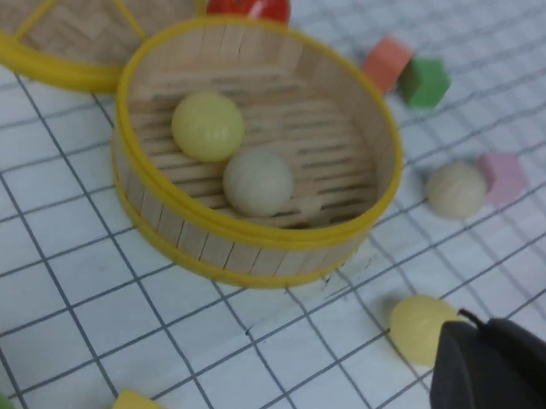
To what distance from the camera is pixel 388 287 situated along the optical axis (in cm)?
45.2

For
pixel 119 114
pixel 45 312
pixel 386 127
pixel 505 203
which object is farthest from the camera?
pixel 505 203

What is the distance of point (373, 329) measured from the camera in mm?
424

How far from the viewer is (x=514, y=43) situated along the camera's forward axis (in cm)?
77.4

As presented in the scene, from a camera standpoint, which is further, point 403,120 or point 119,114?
point 403,120

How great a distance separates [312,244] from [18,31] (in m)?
0.30

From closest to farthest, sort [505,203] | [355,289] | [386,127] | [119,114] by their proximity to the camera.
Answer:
[119,114], [355,289], [386,127], [505,203]

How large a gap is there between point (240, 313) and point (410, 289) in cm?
14.5

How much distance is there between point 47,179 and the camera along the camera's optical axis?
16.44 inches

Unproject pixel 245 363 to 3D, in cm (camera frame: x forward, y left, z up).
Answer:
(37.7, 1.8, -10.6)

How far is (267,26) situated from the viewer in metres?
0.49

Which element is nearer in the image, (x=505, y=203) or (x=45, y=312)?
(x=45, y=312)

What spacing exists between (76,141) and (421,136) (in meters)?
0.34

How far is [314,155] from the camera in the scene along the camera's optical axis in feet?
1.58

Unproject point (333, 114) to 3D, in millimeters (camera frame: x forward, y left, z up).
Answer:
(520, -55, 82)

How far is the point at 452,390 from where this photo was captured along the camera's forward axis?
0.340ft

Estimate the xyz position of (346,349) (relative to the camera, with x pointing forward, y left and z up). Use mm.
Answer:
(407, -52, -103)

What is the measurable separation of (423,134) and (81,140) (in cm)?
33.6

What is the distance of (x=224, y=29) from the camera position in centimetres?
47.8

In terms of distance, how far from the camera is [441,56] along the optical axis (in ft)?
2.29

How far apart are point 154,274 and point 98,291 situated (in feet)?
0.13

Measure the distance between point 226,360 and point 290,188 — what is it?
13.2cm

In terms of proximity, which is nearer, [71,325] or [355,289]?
[71,325]
